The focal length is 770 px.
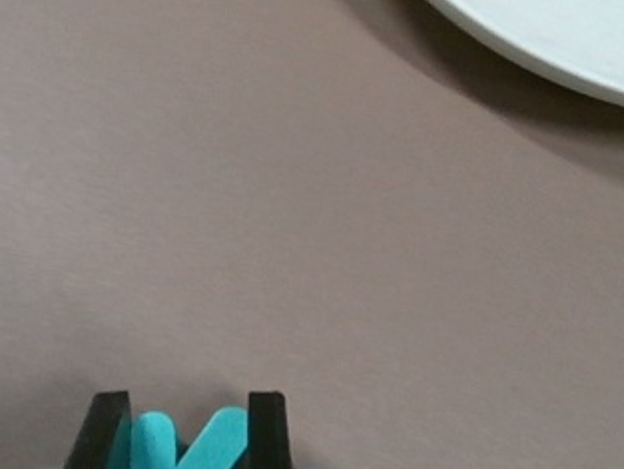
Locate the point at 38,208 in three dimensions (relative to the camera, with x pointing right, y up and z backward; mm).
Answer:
(-69, 6, -189)

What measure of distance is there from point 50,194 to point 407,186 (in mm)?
91

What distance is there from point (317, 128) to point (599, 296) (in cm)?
8.0

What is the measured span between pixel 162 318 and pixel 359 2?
106 mm

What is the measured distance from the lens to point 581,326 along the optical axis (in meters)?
0.192

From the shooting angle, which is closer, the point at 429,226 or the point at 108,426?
the point at 108,426

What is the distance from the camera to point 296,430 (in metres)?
0.178

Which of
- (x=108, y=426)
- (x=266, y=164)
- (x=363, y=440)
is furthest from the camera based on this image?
(x=266, y=164)

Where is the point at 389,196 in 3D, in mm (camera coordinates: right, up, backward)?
(19, 10, -199)

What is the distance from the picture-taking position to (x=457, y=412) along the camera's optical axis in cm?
18.3

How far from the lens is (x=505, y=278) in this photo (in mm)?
195

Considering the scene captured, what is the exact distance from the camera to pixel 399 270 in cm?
19.3

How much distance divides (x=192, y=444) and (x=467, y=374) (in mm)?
67

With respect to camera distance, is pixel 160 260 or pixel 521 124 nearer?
pixel 160 260

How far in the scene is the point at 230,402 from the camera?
0.178 meters

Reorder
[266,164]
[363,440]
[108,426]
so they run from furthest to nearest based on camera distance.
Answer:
[266,164] → [363,440] → [108,426]

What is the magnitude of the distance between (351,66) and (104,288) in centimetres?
8.9

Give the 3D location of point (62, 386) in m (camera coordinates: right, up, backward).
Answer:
(-0.057, -0.034, -0.176)

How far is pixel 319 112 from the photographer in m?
0.206

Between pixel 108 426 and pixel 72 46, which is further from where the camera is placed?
pixel 72 46

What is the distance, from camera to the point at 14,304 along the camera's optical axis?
0.181 meters

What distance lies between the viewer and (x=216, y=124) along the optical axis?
0.202 m

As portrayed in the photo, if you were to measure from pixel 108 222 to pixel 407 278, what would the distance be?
0.075 m
